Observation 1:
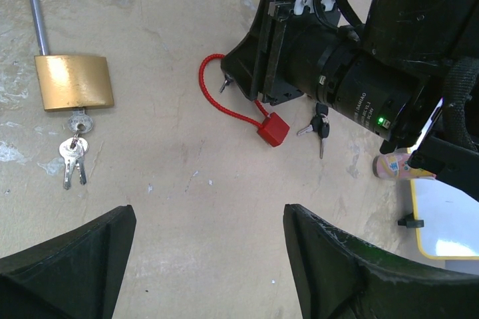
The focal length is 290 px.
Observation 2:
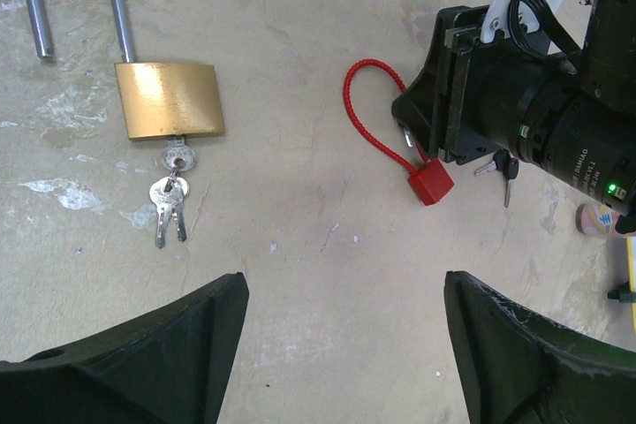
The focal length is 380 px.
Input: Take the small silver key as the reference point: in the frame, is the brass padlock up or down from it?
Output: up
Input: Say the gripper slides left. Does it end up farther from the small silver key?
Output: No
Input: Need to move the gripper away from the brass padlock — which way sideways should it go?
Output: right
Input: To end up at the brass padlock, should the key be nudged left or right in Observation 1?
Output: left
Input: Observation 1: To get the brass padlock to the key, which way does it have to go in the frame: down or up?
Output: down
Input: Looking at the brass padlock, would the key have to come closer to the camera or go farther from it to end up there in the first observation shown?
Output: closer
